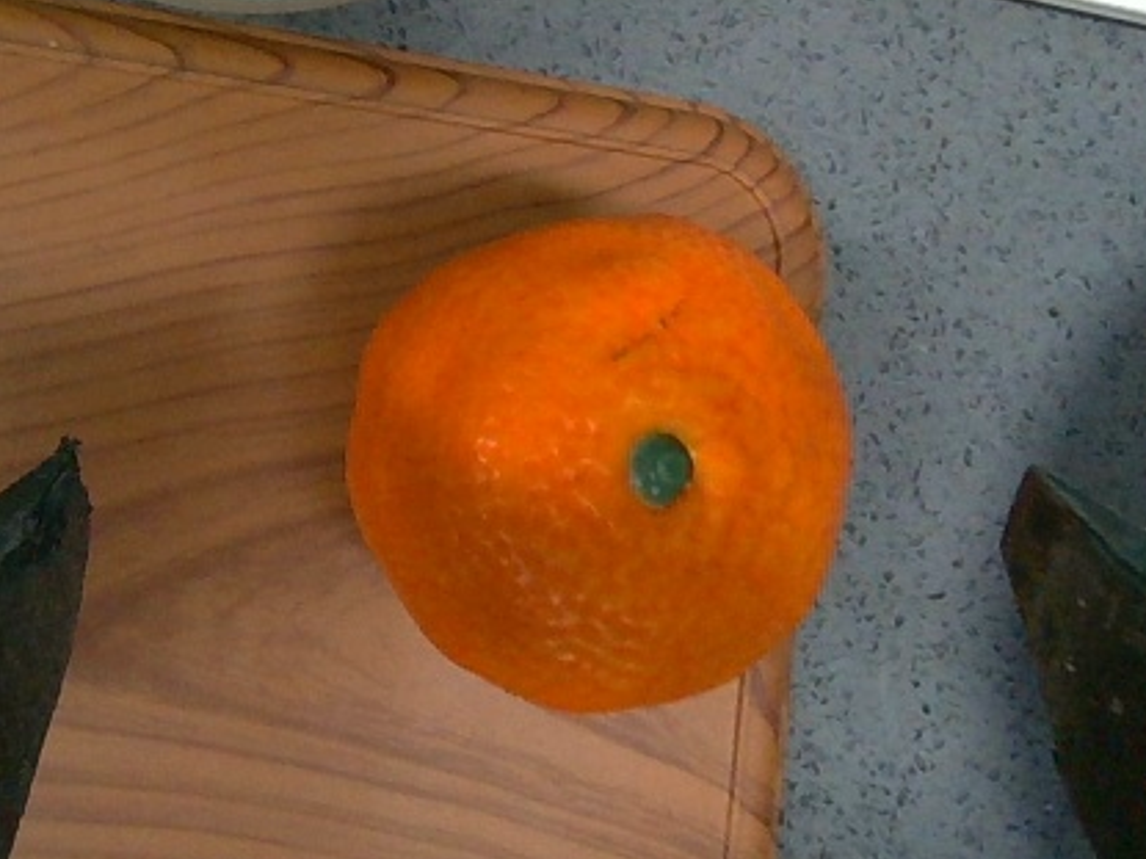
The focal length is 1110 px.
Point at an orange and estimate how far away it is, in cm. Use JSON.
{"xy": [600, 459], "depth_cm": 13.5}
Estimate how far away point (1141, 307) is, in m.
0.25
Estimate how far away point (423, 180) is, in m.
0.20
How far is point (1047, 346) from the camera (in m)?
0.24
